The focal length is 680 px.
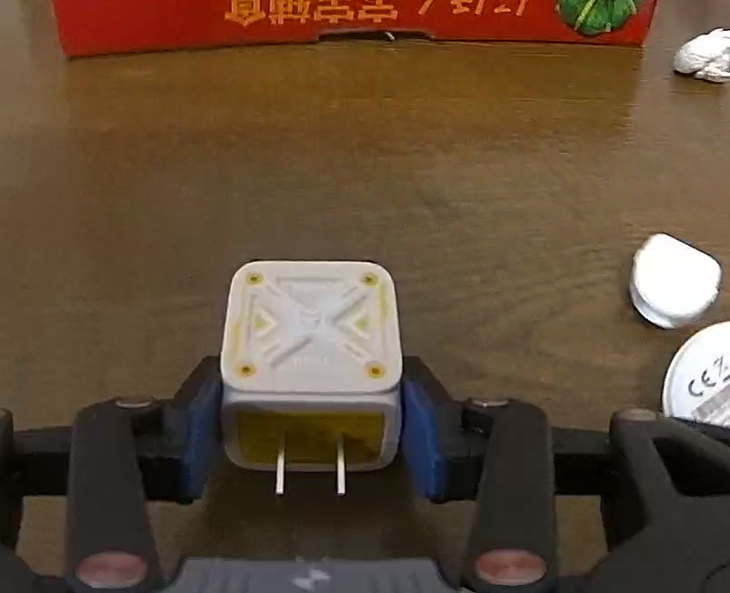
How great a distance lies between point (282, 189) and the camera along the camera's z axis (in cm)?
24.1

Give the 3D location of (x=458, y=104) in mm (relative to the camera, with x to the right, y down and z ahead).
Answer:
(42, -84, 290)

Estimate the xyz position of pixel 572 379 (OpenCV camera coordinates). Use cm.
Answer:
(5.9, 2.4, 18.7)

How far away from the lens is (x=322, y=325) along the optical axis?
0.480 ft

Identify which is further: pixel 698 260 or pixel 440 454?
pixel 698 260

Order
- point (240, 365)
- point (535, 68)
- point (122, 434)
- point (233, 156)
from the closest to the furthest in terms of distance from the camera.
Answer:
1. point (122, 434)
2. point (240, 365)
3. point (233, 156)
4. point (535, 68)

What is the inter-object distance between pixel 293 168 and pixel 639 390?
5.73 inches

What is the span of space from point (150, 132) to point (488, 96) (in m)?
0.150

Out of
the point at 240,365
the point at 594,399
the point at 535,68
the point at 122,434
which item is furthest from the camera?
the point at 535,68

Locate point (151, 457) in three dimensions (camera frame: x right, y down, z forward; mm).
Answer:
(-32, 25, 98)

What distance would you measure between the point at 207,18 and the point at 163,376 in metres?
0.198

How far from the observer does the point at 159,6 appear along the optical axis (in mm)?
292

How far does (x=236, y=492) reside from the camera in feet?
0.520

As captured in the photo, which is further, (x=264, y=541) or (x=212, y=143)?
(x=212, y=143)

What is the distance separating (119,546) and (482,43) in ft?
1.066

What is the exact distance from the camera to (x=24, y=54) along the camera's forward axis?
314 mm

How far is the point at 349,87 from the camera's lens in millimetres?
294

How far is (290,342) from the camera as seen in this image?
142 mm

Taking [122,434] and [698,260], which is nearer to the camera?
[122,434]

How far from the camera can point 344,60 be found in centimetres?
31.4

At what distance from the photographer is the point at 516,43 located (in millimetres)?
340

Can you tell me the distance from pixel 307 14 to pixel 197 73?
0.201ft

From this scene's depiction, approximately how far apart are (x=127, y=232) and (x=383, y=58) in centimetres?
16.2
